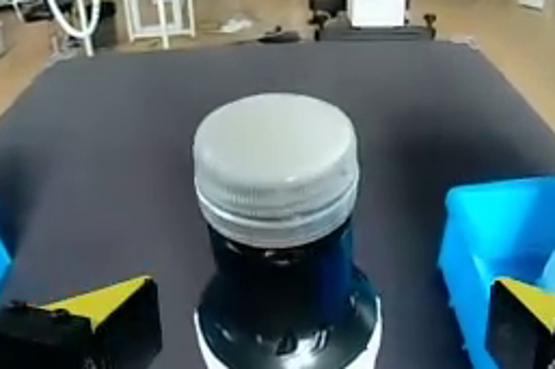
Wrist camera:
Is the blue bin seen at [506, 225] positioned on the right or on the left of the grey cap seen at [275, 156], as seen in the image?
Right
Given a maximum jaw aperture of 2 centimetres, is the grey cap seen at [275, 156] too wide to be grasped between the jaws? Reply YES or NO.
YES
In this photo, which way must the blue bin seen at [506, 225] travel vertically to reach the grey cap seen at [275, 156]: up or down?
Up
